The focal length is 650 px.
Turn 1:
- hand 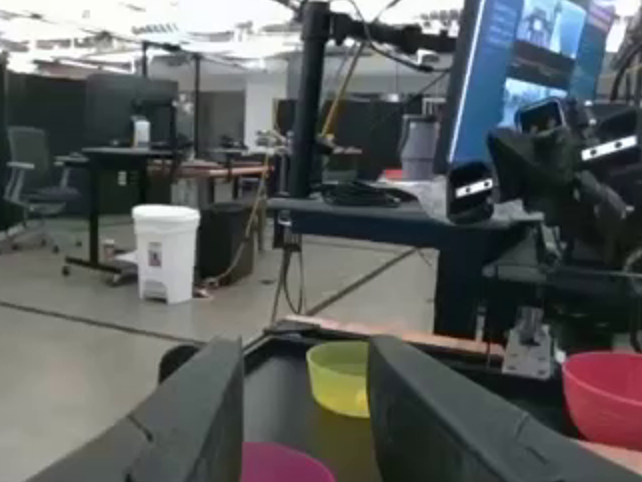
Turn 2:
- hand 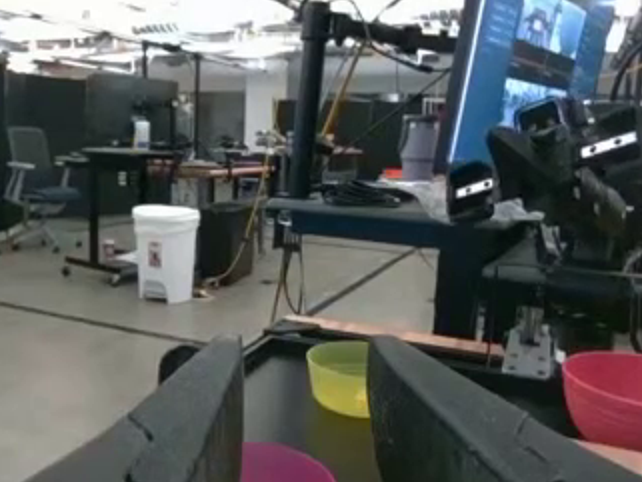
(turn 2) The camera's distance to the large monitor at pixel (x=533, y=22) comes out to 1.1m.
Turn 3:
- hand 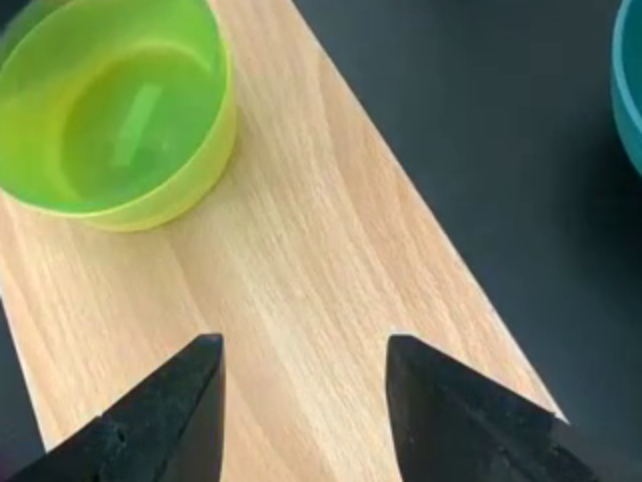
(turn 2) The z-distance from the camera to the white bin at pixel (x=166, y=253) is 4.0m.
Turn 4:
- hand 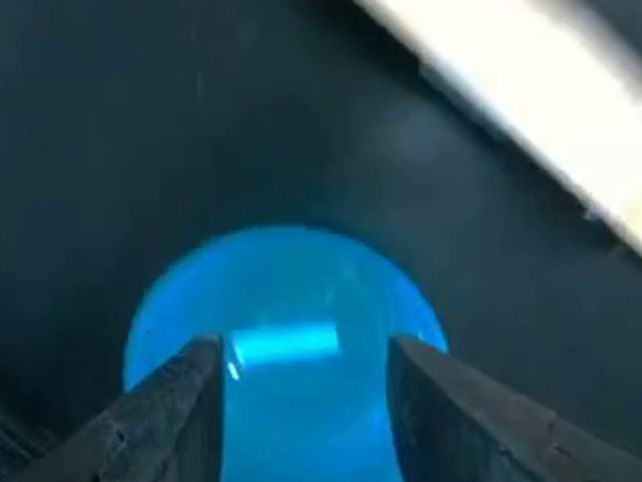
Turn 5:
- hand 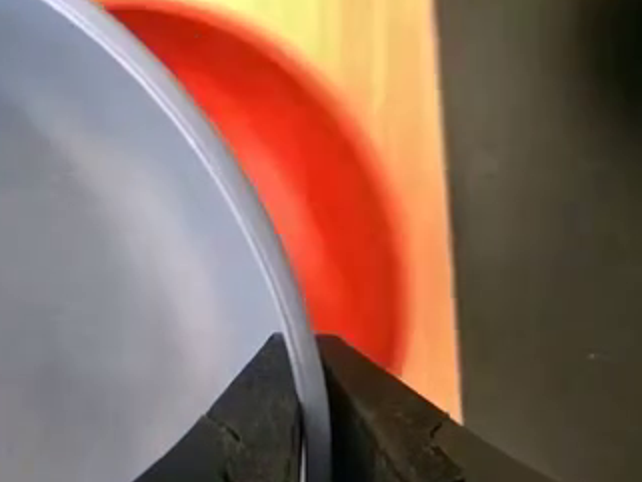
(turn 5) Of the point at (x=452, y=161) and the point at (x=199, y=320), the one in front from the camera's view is the point at (x=199, y=320).
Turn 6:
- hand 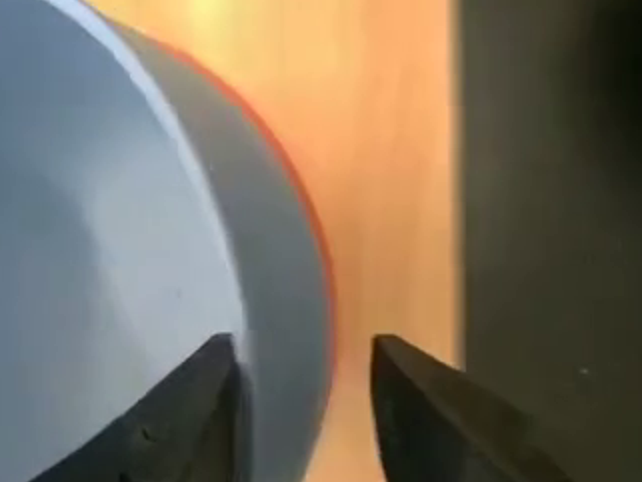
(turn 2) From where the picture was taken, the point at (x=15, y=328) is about 3.4m away.
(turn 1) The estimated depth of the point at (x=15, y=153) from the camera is 4.5m.
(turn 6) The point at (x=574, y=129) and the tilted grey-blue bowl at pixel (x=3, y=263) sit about 0.2m from each other.
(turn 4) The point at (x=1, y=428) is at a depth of 0.3m.
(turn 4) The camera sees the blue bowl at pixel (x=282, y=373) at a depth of 0.3m.
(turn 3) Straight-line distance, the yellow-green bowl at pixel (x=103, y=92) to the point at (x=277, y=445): 0.2m.
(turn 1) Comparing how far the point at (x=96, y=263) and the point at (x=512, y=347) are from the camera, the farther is the point at (x=96, y=263).
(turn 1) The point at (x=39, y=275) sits 4.5m from the camera.
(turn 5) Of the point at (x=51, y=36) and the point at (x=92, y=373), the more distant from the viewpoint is the point at (x=92, y=373).
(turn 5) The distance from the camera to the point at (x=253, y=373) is 0.1m.
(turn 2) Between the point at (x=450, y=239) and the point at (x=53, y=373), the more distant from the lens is the point at (x=53, y=373).
